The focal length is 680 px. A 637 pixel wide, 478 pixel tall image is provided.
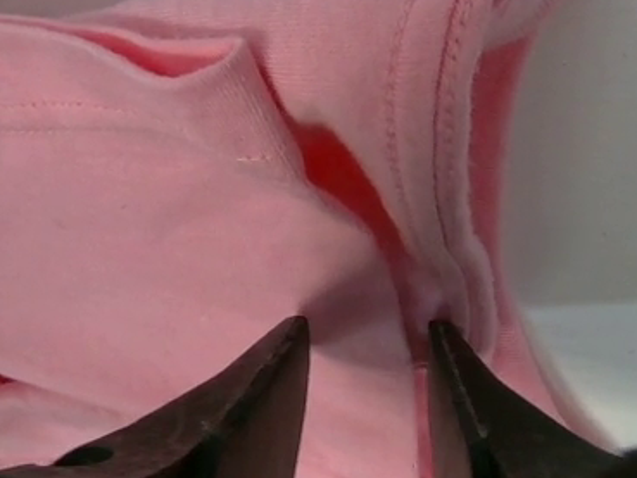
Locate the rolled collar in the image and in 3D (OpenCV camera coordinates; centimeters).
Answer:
[456,99], at (2.2, -2.3, 10.8)

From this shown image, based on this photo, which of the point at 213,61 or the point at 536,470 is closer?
the point at 536,470

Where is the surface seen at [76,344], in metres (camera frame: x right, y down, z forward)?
(-0.065, 0.029, 0.190)

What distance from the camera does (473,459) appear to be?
0.073 metres

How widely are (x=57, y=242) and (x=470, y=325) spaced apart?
3.91 inches

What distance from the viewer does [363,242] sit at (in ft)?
0.439

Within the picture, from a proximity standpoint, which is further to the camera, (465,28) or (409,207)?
(409,207)

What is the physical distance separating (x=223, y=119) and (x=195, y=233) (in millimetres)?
33

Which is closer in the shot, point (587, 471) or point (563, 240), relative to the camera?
point (587, 471)

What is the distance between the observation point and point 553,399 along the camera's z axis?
158mm

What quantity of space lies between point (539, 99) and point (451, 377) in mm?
50

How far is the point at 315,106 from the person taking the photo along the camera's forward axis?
11.9cm

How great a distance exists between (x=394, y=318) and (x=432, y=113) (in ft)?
0.165

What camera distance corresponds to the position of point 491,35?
0.106 m

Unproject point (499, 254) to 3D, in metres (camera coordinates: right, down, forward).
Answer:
(0.037, 0.003, 0.137)

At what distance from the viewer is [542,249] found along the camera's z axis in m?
0.134

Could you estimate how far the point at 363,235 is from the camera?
13.3cm

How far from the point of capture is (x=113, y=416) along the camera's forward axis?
20.7 cm
